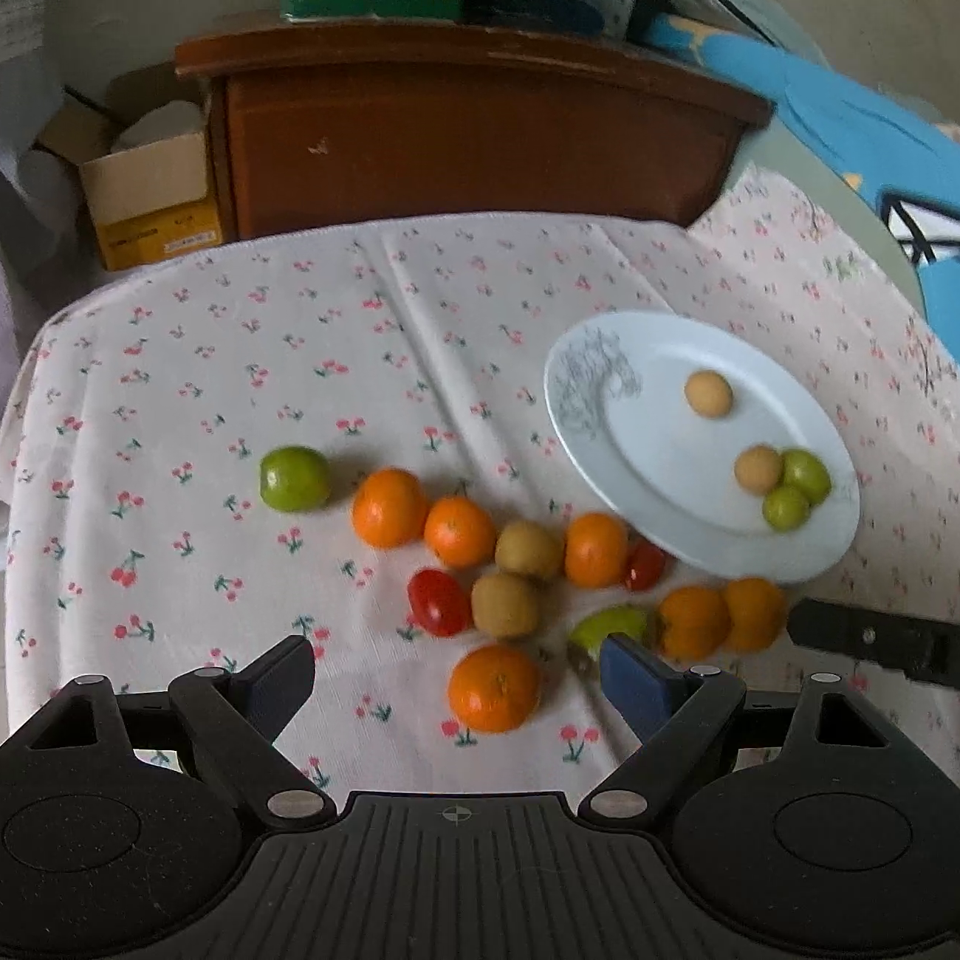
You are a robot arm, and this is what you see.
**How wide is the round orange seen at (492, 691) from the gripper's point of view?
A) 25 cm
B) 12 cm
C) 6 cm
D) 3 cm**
D)

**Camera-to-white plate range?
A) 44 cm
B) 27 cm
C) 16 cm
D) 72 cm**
B)

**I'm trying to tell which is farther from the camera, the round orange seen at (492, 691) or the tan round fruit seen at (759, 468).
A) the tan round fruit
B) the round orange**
A)

